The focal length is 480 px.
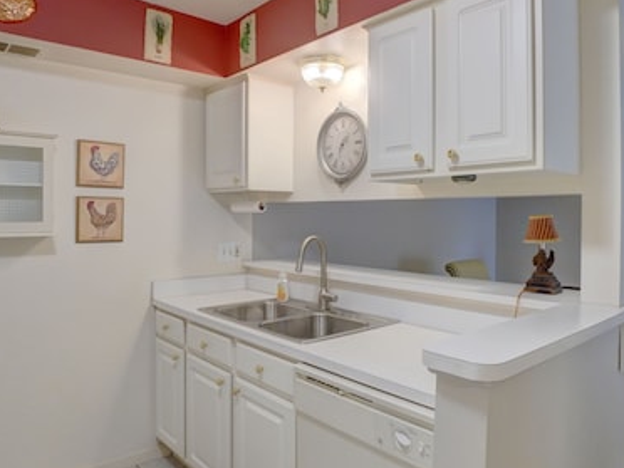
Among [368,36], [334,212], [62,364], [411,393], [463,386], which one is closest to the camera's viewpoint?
[463,386]

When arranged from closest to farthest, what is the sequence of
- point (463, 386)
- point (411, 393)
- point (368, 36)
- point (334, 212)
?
1. point (463, 386)
2. point (411, 393)
3. point (368, 36)
4. point (334, 212)

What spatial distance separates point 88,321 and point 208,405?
833mm

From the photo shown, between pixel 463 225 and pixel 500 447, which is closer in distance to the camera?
pixel 500 447

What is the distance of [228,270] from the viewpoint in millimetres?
3024

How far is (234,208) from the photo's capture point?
118 inches

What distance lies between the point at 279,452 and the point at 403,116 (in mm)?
1329

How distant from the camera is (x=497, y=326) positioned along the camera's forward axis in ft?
4.34

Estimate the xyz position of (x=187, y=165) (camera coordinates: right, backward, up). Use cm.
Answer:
(-74, -286, 41)

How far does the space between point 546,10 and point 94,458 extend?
9.44ft

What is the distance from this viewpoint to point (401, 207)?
13.6 feet

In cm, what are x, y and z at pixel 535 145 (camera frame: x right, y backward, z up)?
(68, -145, 27)

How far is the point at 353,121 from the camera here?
2355 millimetres

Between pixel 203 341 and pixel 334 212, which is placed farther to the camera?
pixel 334 212

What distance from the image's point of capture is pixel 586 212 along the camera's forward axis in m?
1.67

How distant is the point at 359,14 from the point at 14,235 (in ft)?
5.92

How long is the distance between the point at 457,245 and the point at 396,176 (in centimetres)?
330

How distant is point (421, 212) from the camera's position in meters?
4.40

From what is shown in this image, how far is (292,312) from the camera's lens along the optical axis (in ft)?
8.42

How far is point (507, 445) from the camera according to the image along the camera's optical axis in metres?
1.08

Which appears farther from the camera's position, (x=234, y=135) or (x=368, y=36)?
(x=234, y=135)

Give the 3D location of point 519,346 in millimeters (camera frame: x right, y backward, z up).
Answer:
(482, -1124, -260)

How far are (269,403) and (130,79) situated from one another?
1878mm
